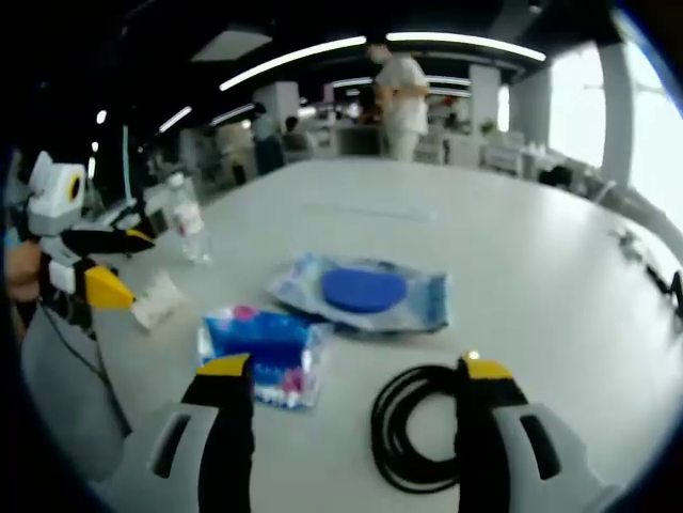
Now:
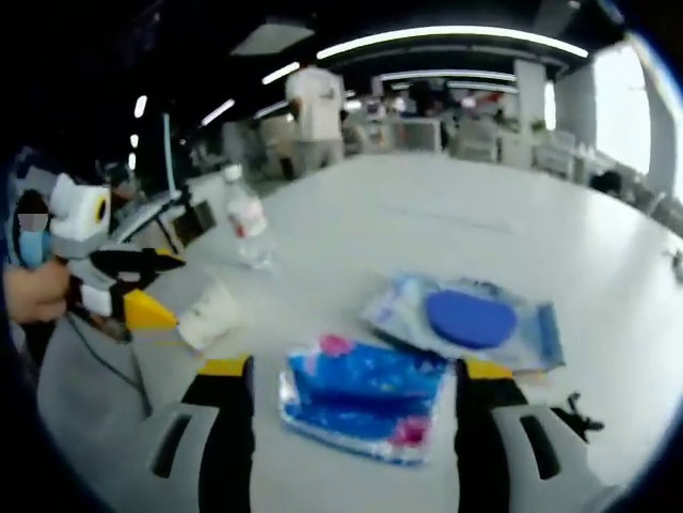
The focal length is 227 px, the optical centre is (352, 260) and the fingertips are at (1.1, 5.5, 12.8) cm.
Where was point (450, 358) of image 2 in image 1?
[334, 320]
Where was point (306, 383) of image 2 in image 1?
[218, 338]
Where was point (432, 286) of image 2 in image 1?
[331, 266]
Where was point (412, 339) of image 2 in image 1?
[304, 306]
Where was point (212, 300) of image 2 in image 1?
[158, 283]
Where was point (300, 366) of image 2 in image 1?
[214, 325]
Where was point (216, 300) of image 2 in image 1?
[160, 284]
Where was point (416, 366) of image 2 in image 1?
[304, 326]
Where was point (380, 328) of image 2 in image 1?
[281, 299]
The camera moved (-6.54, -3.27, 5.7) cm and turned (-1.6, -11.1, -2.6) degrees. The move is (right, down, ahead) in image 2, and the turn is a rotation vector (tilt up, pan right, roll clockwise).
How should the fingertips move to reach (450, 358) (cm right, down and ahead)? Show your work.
In image 1: (334, 320)
Lens distortion: too large to triangulate
Estimated depth ≈ 17.8 cm
Right of the camera ≈ 8.9 cm
Down from the camera ≈ 8.9 cm
Offset = (right, down, depth) - fingertips = (8.9, 8.9, 17.8) - (1.1, 5.5, 12.8) = (7.8, 3.4, 5.0) cm
Between the fingers? no
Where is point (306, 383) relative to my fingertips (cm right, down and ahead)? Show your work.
In image 1: (218, 338)
Lens distortion: large, but it has little effect on this depth
With the camera's turn undone = (218, 338) rotated by (1.6, 11.1, 2.6) degrees = (270, 320)
Disparity in y = 320 - 383 = -63 px
Pixels from centre = 320 - 260 = 60 px
Depth = (focal length * move down - pixels from centre * move ahead) / disparity = (227 * (-3.27) - 60 * 5.7) / (-63) = (-742.29 - 342) / (-63) = -1084.29 / (-63) = 17.2 cm
Right of the camera ≈ -3.9 cm
Down from the camera ≈ 10.6 cm
Offset = (right, down, depth) - fingertips = (-3.9, 10.6, 17.2) - (1.1, 5.5, 12.8) = (-5.0, 5.1, 4.4) cm
Between the fingers? no
